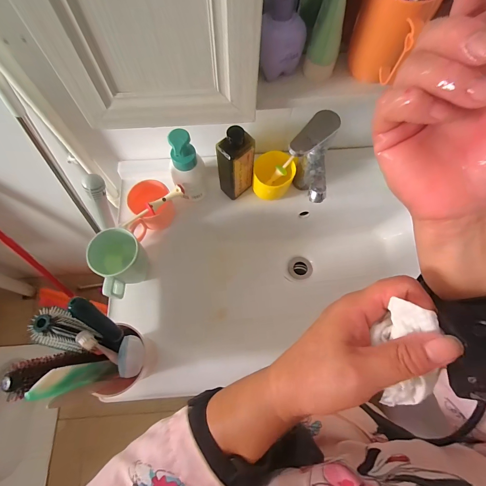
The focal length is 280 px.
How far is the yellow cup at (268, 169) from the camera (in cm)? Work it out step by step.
Edges: (274, 150), (274, 200)
Actual size ~ 10.0 cm
Size in pixels = 200 - 150 = 50 px
Depth = focal length * actual size / size in pixels = 280 * 10.0 / 50 = 56.0 cm
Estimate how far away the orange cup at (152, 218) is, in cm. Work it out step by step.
Edges: (151, 179), (151, 230)
Actual size ~ 9.9 cm
Size in pixels = 230 - 179 = 51 px
Depth = focal length * actual size / size in pixels = 280 * 9.9 / 51 = 54.4 cm
